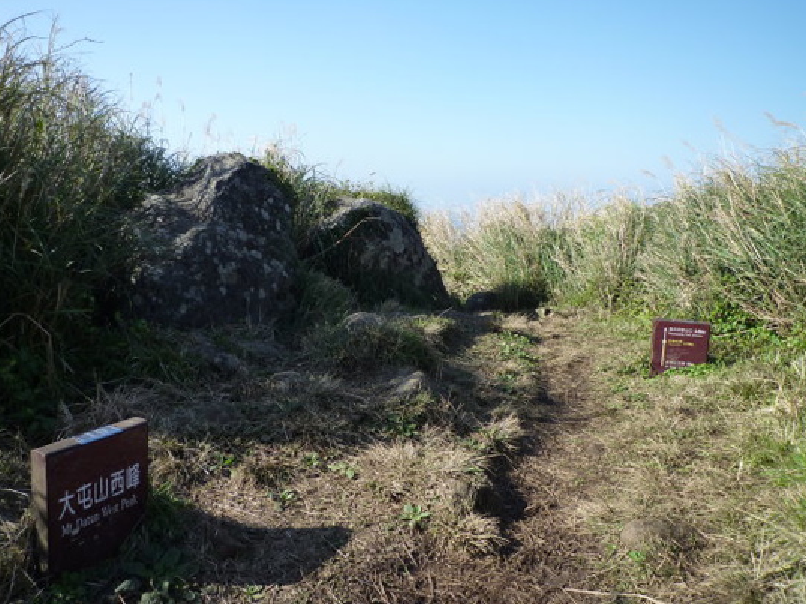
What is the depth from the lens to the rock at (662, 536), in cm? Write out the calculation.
Opposite edges: (619, 535), (696, 532)
Physical span across the view ≈ 33.0 cm
Span in pixels = √((696 - 619)² + (535 - 532)²) = 77 px
Focal length ≈ 650 px
Distance = focal length · physical span / span in pixels = 650 · 33.0 / 77 = 278.6 cm
